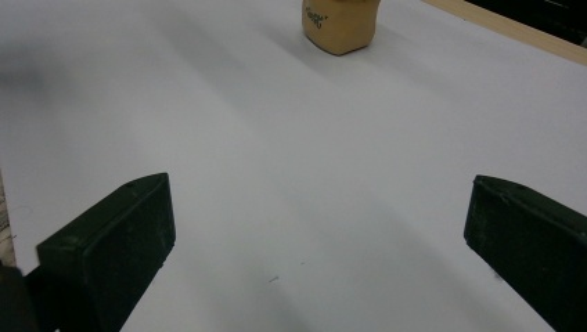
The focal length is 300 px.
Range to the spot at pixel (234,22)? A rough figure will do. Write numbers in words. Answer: Fourteen inches
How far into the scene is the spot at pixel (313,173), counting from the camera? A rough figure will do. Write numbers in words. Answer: Nine inches
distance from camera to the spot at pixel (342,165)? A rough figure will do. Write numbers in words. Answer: Nine inches
